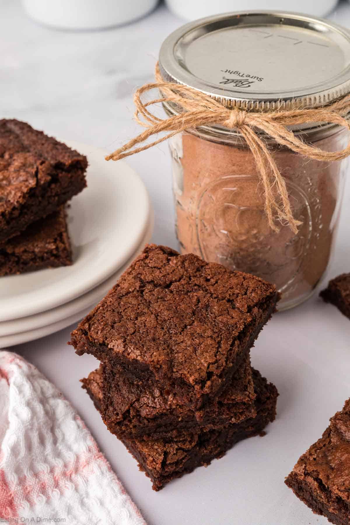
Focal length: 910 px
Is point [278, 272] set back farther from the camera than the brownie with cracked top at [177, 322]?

yes

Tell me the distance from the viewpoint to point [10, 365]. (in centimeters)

Roughly 44.1 centimeters from the viewpoint.

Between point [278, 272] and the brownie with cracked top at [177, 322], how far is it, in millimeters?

Close to 84 millimeters.

